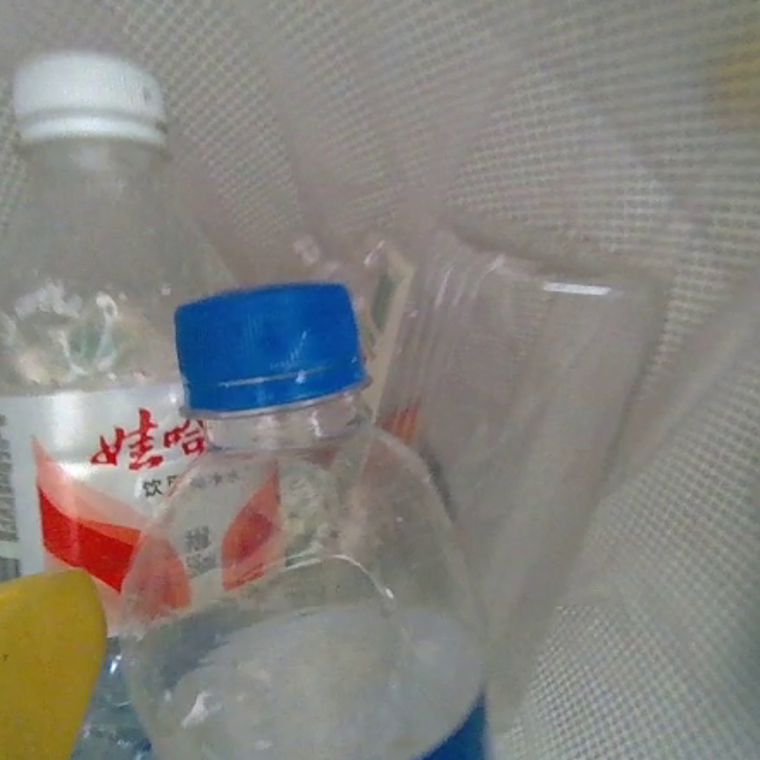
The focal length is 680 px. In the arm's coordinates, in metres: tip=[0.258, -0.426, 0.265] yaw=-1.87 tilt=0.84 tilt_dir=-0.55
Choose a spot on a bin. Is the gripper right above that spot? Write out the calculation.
Bin: pixel (654, 145)
Going straight down, the gripper lands at: (412, 603)
Offset right in the picture ≈ 0.051 m
Offset up in the picture ≈ 0.092 m
Picture right, in the arm's axes = (cos(yaw), sin(yaw)) = (cos(-1.87), sin(-1.87)) = (-0.295, -0.956)
Picture up, in the arm's axes = (-sin(yaw), cos(yaw)) = (0.956, -0.295)
Move = offset right * picture right + offset up * picture up = 0.051 * (-0.295, -0.956) + 0.092 * (0.956, -0.295) = (0.073, -0.076) m
Target = tip + move = (0.258, -0.426) + (0.073, -0.076) = (0.331, -0.502) m
Distance to move = sqrt(0.073^2 + (-0.076)^2) = 0.105 m
Lined up (within 0.02 m)? 0.105 >= 0.02, so no
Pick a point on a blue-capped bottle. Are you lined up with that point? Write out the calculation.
Blue-capped bottle: pixel (286, 526)
Going straight down, the gripper lands at: (412, 603)
Offset right in the picture ≈ -0.020 m
Offset up in the picture ≈ 0.012 m
Picture right, in the arm's axes = (cos(yaw), sin(yaw)) = (cos(-1.87), sin(-1.87)) = (-0.295, -0.956)
Picture up, in the arm's axes = (-sin(yaw), cos(yaw)) = (0.956, -0.295)
Move = offset right * picture right + offset up * picture up = -0.020 * (-0.295, -0.956) + 0.012 * (0.956, -0.295) = (0.017, 0.016) m
Target = tip + move = (0.258, -0.426) + (0.017, 0.016) = (0.275, -0.410) m
Distance to move = sqrt(0.017^2 + 0.016^2) = 0.023 m
Lined up (within 0.02 m)? 0.023 >= 0.02, so no
